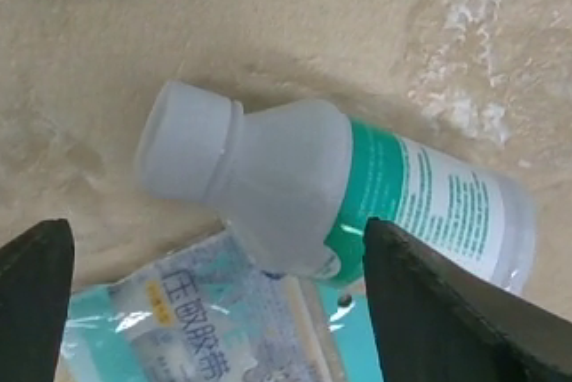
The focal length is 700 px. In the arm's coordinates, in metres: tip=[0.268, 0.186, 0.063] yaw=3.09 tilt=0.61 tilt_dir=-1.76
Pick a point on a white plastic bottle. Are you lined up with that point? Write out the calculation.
White plastic bottle: at (299, 173)
Where the gripper would land if it went straight down: (210, 206)
Offset right in the picture ≈ 0.021 m
Offset up in the picture ≈ 0.009 m
Picture right, in the arm's axes = (cos(yaw), sin(yaw)) = (cos(3.09), sin(3.09)) = (-0.999, 0.052)
Picture up, in the arm's axes = (-sin(yaw), cos(yaw)) = (-0.052, -0.999)
Move = offset right × picture right + offset up × picture up = 0.021 × (-0.999, 0.052) + 0.009 × (-0.052, -0.999) = (-0.021, -0.008) m
Target = tip + move = (0.268, 0.186) + (-0.021, -0.008) = (0.247, 0.178) m
Distance to move = √((-0.021)² + (-0.008)²) = 0.022 m
Lined up (within 0.02 m)? 0.022 ≥ 0.02, so no
